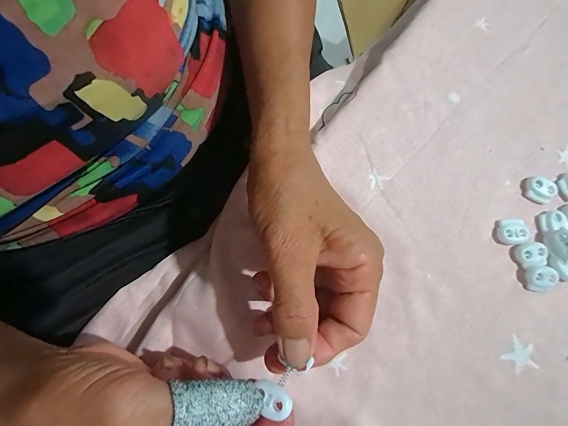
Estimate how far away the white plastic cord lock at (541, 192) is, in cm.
24.2
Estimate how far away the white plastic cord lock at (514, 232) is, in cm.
23.5
